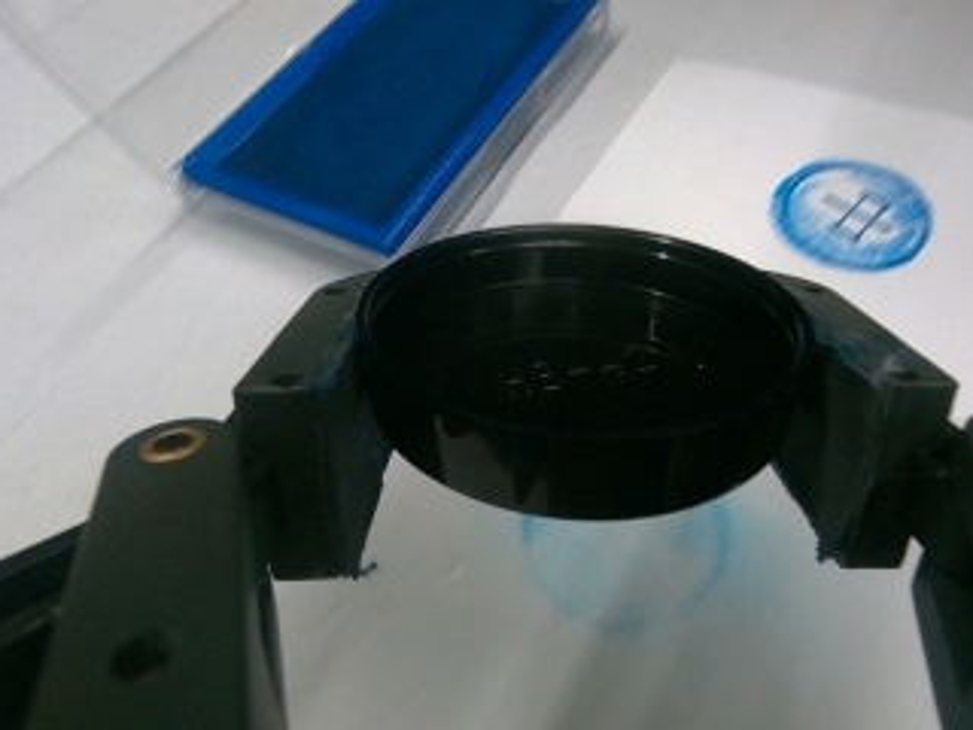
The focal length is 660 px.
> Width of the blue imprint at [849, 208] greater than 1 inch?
Yes.
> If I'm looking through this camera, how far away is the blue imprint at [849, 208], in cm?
I'd say 18.9 centimetres.
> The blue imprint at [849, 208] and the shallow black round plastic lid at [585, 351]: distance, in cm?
Roughly 13.5 centimetres.
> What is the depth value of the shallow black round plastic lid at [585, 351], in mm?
93 millimetres or so.
